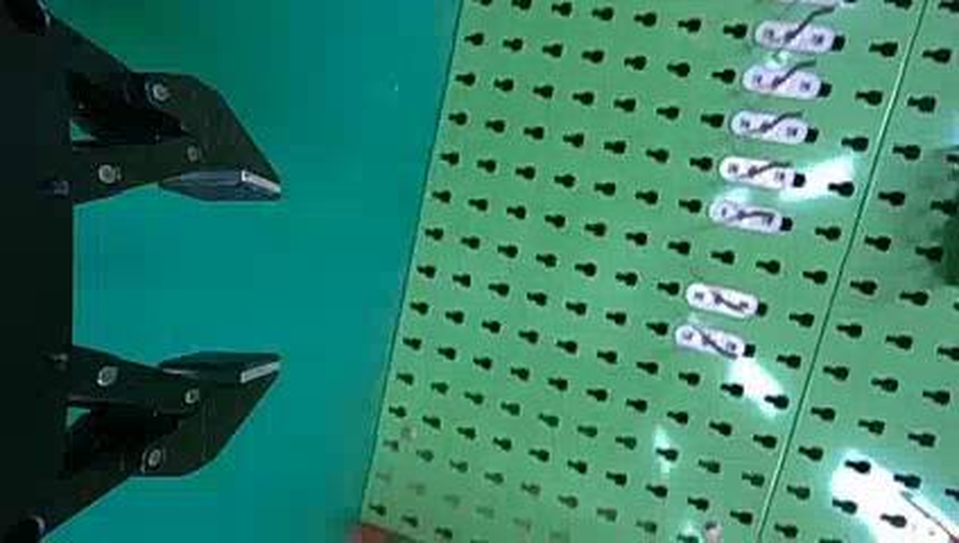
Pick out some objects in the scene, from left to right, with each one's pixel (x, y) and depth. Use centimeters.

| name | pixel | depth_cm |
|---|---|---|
| green metal pegboard | [638, 220] | 58.0 |
| green metal pegboard | [874, 451] | 54.2 |

